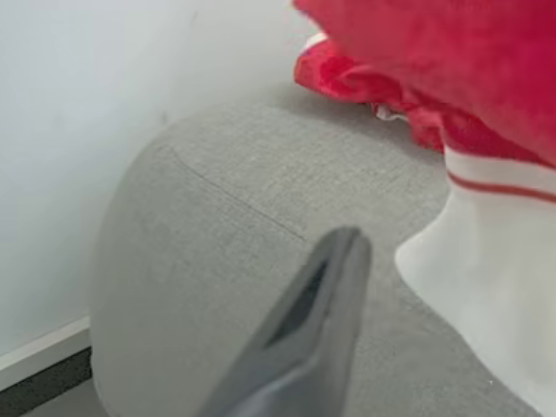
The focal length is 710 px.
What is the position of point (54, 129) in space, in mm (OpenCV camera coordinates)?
(-167, -62, 620)

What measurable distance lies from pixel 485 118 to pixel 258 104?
34.4 cm

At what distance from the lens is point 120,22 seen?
61.2cm

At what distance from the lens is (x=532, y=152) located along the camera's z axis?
0.222 meters

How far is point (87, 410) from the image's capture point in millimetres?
738

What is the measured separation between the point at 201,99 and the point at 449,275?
0.476 m

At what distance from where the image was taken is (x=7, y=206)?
0.624m

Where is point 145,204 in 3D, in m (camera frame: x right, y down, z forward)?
(-0.082, -0.003, 0.508)

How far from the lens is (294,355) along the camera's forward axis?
85 millimetres

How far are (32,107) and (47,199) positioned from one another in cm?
8.3

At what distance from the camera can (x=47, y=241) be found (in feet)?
2.189

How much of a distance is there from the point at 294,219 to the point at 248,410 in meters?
0.366

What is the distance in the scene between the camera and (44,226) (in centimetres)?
65.8

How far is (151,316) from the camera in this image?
0.509 m

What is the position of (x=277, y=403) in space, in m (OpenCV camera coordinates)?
(0.000, 0.021, 0.080)

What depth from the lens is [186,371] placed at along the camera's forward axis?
0.492 m

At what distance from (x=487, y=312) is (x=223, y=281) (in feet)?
0.723
